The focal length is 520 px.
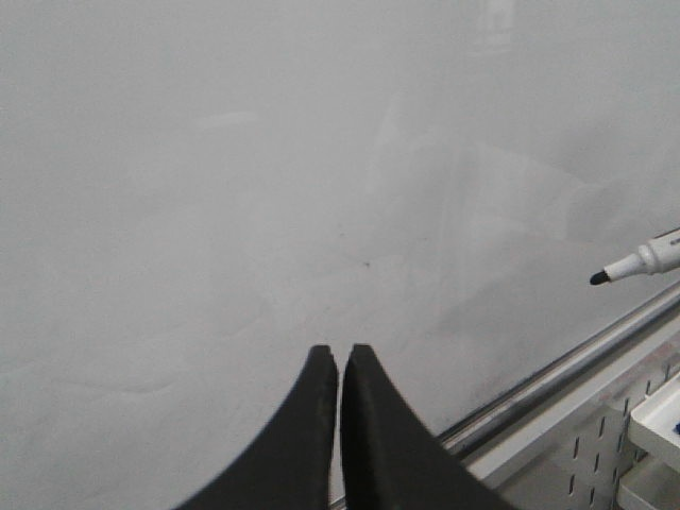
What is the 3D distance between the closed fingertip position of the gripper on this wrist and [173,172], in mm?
110

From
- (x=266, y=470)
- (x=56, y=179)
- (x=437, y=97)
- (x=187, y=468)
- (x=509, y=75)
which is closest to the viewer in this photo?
(x=266, y=470)

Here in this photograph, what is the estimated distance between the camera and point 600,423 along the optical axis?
1.584ft

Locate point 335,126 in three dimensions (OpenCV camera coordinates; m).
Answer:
(-0.002, -0.046, 0.225)

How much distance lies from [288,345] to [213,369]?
0.04 meters

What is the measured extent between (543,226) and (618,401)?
0.862 ft

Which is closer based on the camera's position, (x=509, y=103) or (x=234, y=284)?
(x=234, y=284)

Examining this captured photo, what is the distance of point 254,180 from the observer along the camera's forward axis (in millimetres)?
209

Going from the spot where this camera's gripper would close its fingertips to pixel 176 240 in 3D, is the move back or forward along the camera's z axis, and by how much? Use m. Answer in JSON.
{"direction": "forward", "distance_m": 0.081}

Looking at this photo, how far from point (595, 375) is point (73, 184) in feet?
1.40

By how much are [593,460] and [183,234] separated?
0.47 meters

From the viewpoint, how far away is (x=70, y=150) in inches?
6.71

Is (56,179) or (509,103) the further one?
(509,103)

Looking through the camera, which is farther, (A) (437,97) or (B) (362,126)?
(A) (437,97)

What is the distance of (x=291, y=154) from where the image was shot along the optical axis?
216mm

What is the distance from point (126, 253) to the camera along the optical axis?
189mm

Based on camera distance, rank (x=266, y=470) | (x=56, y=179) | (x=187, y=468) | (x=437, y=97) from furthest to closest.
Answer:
1. (x=437, y=97)
2. (x=187, y=468)
3. (x=56, y=179)
4. (x=266, y=470)

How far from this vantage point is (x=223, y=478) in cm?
6.6

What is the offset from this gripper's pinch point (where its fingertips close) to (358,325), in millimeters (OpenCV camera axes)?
(9, 13, 144)

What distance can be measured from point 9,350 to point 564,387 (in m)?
0.38

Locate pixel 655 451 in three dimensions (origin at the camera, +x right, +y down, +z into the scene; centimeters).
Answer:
(29.5, 20.4, 49.5)

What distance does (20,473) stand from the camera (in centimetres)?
18.8

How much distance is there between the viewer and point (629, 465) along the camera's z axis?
1.814ft

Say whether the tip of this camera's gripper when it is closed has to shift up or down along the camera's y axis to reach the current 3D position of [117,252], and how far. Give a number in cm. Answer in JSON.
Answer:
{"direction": "up", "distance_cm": 2.6}

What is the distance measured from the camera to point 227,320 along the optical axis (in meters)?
0.22

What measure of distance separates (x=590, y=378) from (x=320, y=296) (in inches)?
12.05

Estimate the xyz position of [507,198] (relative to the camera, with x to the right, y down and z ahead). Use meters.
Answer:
(0.096, -0.021, 0.302)
